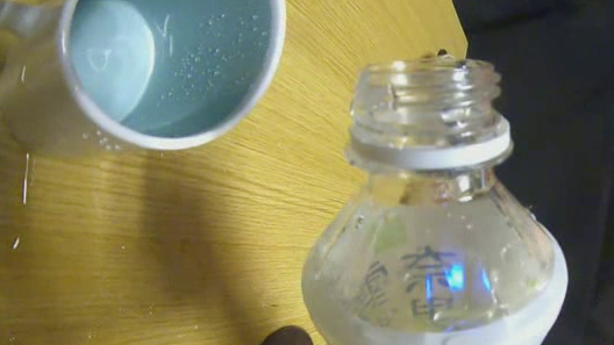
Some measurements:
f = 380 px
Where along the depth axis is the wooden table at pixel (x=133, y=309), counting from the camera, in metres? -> Depth: 0.189m.
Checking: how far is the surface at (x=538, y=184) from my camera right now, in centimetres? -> Estimated at 59.3cm.
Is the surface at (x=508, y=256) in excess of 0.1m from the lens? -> no
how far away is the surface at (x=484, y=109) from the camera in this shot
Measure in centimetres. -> It's roughly 6.5cm from the lens.
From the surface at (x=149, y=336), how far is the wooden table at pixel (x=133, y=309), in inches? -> It comes to 0.9in.
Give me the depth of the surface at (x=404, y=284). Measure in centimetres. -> That's 6.7cm.
